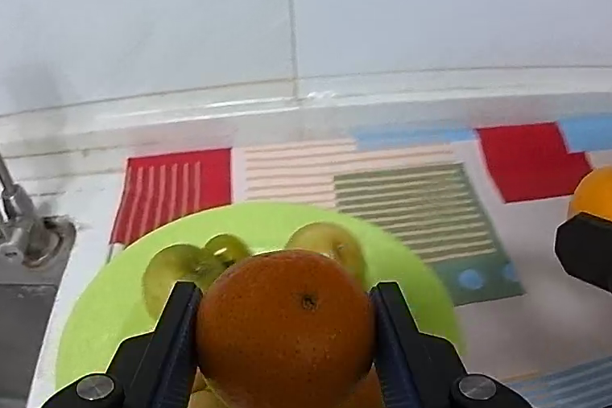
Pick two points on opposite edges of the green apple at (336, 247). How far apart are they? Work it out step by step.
Actual size: about 4.1 cm
Edges: (298, 229), (365, 262)
Apparent size = sqrt((365 - 298)^2 + (262 - 229)^2) = 75 px
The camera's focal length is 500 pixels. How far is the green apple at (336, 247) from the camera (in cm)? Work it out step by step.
Distance from the camera = focal length * actual size / apparent size = 500 * 4.1 / 75 = 27.3 cm
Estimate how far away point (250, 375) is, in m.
0.091
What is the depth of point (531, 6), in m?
0.364
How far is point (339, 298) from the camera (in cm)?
10.2
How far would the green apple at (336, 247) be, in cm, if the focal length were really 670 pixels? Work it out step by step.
Distance from the camera = focal length * actual size / apparent size = 670 * 4.1 / 75 = 36.6 cm
